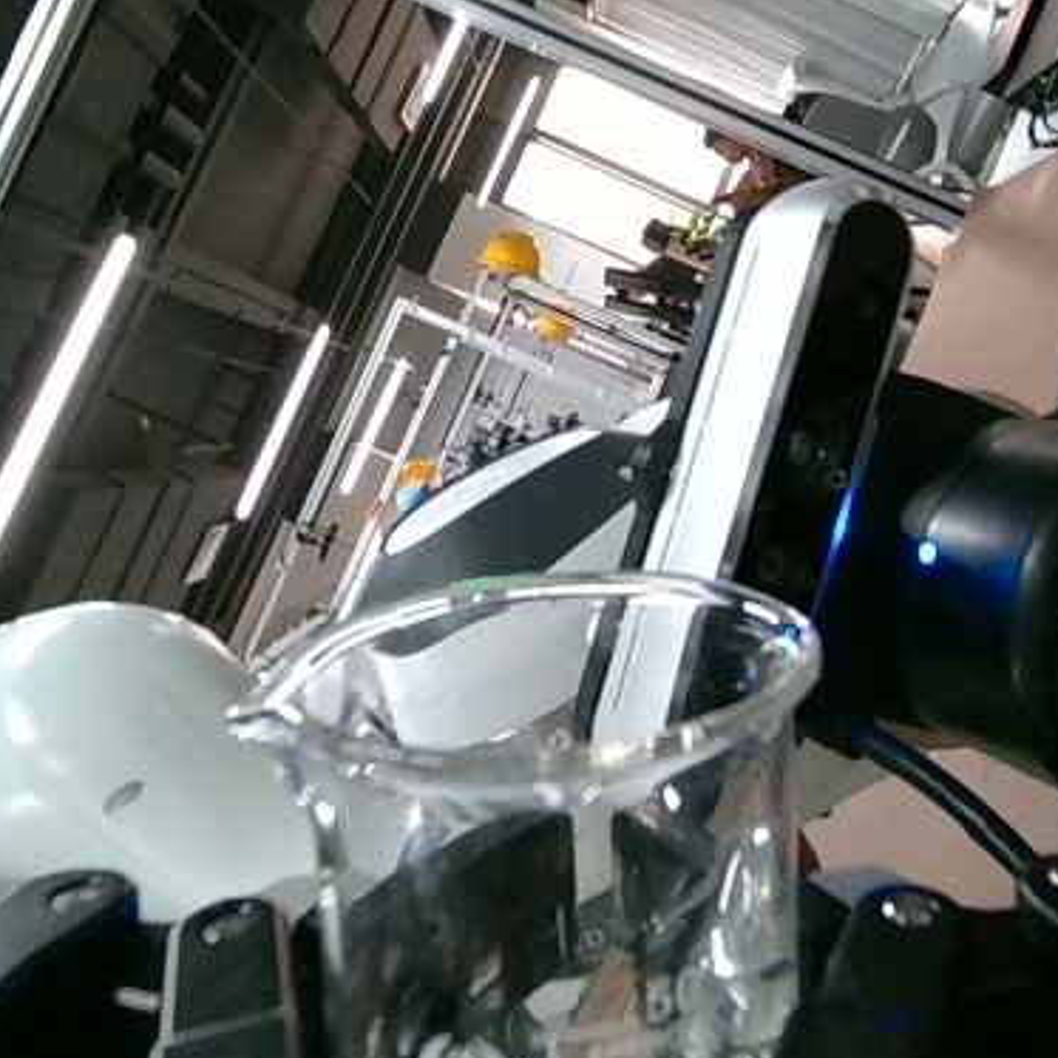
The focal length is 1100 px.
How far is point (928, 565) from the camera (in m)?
0.202
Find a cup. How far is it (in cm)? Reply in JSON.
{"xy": [534, 767], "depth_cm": 9.2}
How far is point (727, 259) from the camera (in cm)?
20.2
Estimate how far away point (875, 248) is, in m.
0.189
